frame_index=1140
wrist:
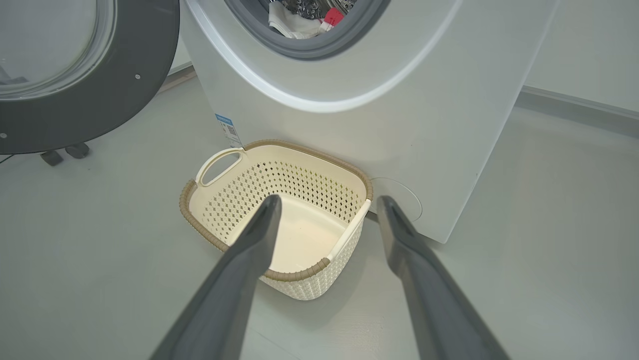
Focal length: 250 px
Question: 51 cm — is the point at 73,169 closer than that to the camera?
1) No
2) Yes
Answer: 1

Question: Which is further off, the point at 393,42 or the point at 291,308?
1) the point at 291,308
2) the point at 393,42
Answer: 1

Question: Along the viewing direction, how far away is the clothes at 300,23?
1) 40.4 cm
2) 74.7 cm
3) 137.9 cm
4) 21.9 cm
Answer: 1

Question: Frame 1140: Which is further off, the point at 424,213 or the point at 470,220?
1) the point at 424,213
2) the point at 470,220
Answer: 2

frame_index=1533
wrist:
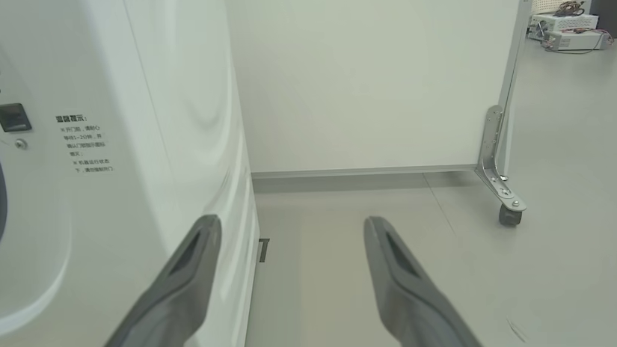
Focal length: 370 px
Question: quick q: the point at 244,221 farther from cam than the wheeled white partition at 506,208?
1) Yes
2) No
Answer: 2

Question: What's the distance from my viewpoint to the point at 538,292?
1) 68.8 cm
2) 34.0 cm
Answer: 1

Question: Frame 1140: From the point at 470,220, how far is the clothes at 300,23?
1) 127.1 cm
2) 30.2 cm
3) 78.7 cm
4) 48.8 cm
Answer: 4

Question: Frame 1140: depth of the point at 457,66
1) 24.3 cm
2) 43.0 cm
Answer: 1

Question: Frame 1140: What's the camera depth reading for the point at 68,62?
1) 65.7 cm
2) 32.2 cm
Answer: 2

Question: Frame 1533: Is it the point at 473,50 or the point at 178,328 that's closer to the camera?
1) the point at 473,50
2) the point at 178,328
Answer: 2

